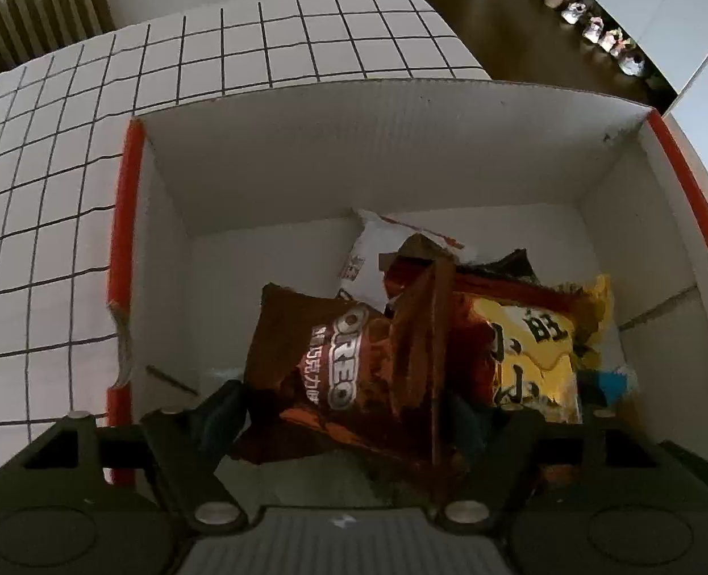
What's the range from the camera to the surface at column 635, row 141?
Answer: 8.1in
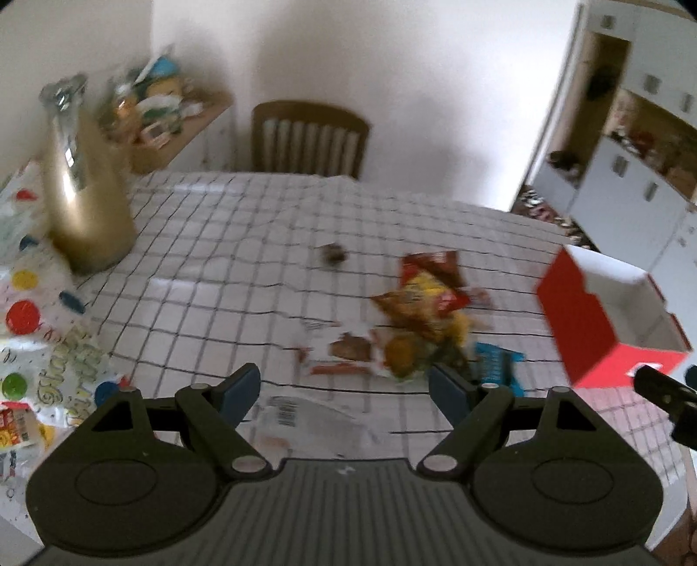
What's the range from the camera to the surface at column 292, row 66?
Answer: 37.8in
